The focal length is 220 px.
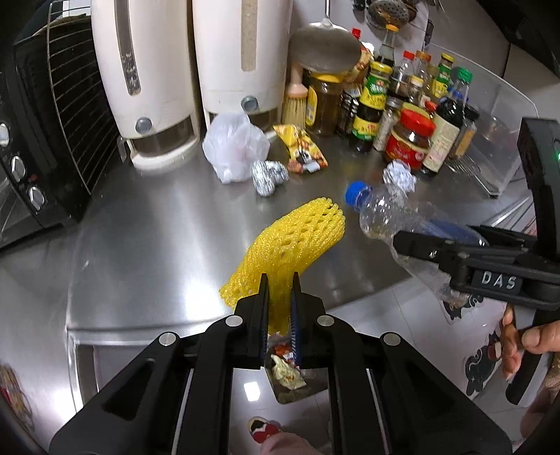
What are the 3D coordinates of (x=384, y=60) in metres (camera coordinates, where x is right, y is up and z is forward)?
(0.246, 0.386, 0.350)

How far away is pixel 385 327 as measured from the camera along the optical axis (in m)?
0.919

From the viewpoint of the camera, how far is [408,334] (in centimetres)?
88.7

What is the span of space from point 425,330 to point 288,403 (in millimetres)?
892

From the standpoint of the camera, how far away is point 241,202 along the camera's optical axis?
294 mm

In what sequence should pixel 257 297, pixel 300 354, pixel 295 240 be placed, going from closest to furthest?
pixel 300 354
pixel 257 297
pixel 295 240

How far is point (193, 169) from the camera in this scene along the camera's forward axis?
336 mm

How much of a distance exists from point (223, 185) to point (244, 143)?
0.231ft

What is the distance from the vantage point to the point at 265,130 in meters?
0.386

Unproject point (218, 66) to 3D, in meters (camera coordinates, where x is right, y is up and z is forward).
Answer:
(-0.093, 0.238, 0.249)

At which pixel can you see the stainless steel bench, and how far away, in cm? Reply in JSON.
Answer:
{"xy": [147, 245], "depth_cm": 24.2}

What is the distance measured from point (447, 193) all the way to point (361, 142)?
0.213 metres

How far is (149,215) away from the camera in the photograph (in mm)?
273

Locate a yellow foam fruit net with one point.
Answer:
(296, 242)

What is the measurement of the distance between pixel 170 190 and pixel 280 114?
266mm

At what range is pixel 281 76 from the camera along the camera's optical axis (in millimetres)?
298

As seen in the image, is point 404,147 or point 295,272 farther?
point 404,147

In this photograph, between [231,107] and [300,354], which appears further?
[231,107]

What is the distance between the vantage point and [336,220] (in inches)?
5.17
